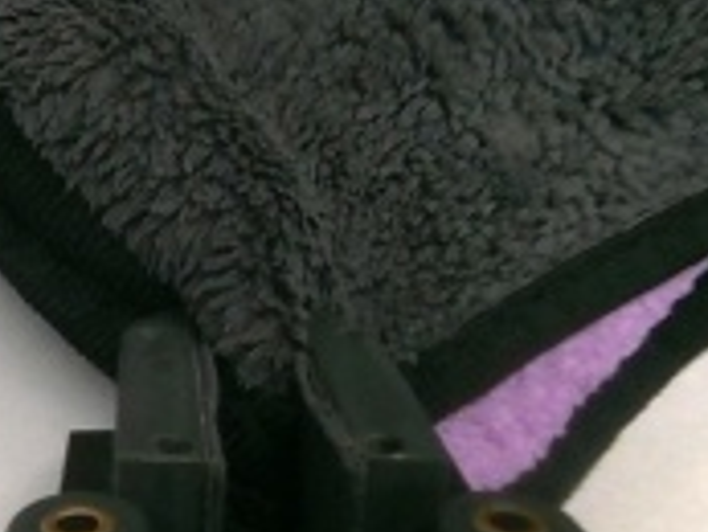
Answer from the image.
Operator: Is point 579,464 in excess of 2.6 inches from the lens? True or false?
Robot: True.
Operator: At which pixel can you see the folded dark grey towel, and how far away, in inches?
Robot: 431,47, 5.1 inches
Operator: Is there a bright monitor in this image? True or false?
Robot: False.
